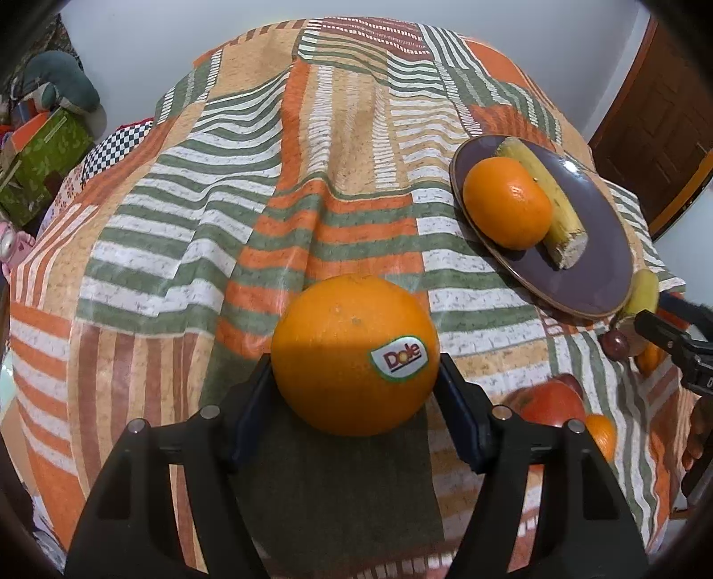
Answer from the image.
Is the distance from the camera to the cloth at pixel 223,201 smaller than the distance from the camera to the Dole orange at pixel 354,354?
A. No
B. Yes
A.
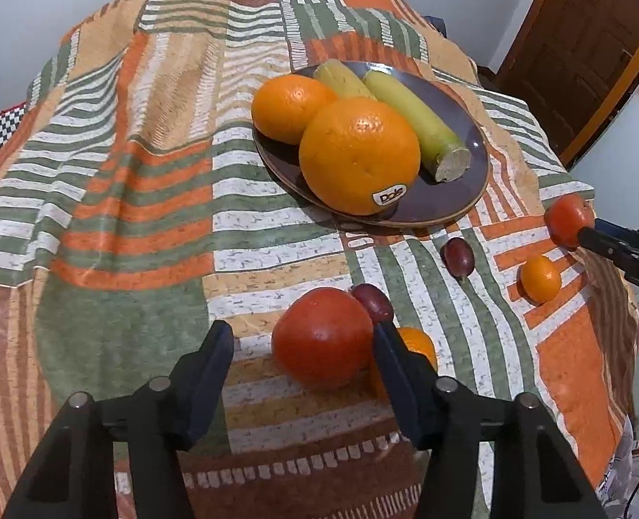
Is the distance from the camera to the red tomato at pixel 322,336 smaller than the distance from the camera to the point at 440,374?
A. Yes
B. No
A.
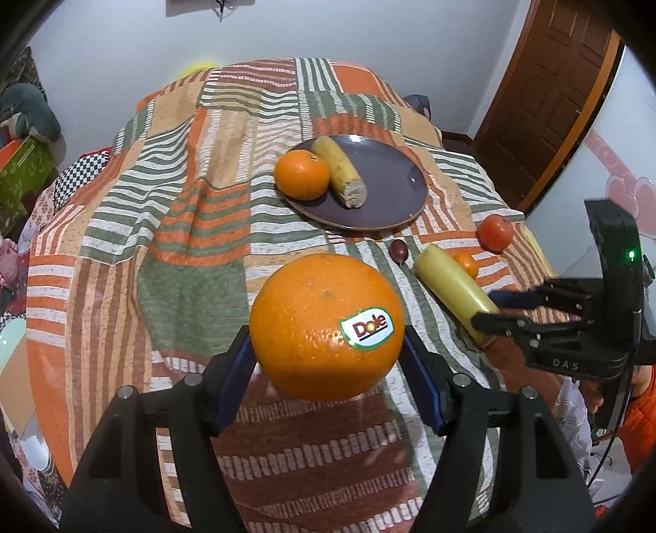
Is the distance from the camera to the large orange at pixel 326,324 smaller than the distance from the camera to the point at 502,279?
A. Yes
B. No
A.
